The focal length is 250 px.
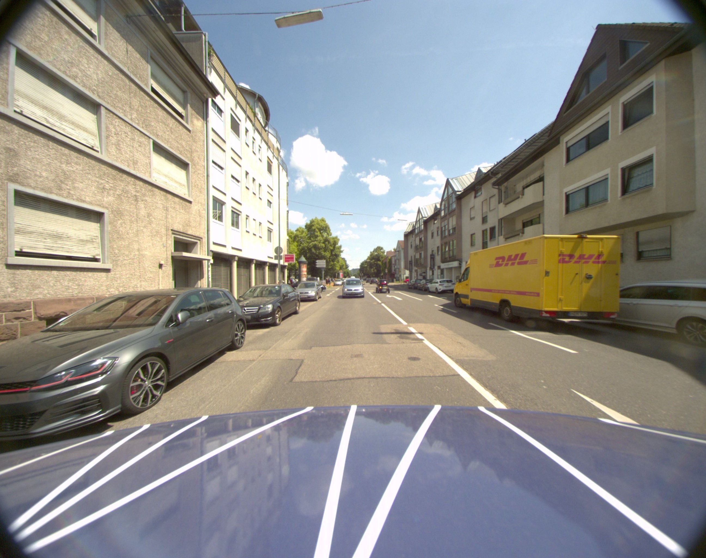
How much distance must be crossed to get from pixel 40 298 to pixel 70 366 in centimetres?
504

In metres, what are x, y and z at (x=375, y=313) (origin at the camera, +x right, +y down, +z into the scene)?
(0.99, 1.48, 11.76)

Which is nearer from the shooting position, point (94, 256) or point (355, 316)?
point (94, 256)

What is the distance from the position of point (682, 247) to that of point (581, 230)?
3836 mm

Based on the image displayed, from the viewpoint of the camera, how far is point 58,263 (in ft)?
19.8

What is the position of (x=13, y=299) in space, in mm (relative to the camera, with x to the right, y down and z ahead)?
(-7038, 366, 5124)

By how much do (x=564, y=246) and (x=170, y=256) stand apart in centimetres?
1278

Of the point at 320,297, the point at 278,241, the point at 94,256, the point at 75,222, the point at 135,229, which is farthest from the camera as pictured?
the point at 278,241

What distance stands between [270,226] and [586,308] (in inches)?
745

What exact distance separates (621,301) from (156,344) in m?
10.4

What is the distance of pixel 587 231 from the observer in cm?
1232

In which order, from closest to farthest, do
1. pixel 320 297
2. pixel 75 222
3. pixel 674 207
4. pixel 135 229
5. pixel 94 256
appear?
pixel 75 222
pixel 94 256
pixel 135 229
pixel 674 207
pixel 320 297

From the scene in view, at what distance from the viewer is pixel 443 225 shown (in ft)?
107

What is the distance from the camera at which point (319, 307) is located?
1447 centimetres

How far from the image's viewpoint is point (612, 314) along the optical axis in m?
6.70

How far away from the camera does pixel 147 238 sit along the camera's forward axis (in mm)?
8371

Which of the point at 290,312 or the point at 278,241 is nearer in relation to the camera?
the point at 290,312

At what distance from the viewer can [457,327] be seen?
823 cm

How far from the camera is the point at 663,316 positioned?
630 centimetres

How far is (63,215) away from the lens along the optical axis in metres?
6.11

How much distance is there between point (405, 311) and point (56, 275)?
11.3 meters

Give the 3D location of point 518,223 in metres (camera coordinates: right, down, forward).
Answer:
(13.66, -4.88, 20.64)

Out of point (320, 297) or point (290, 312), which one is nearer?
point (290, 312)
